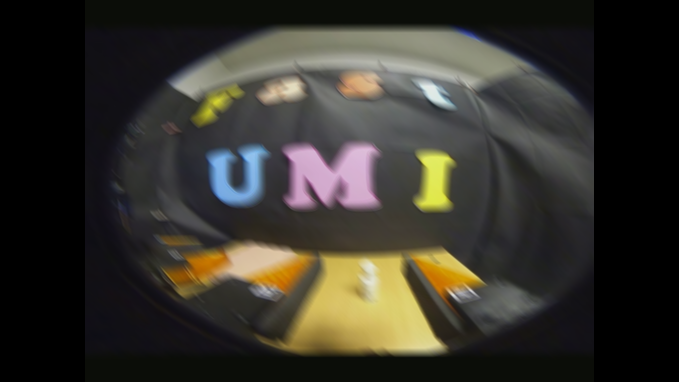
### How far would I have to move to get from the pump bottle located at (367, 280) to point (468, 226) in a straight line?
0.619m

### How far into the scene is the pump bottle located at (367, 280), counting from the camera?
0.327m

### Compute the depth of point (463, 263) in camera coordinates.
0.608m

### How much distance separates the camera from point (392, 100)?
0.532m

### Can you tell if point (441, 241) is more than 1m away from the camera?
no

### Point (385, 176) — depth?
0.578m

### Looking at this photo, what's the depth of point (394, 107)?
0.537m

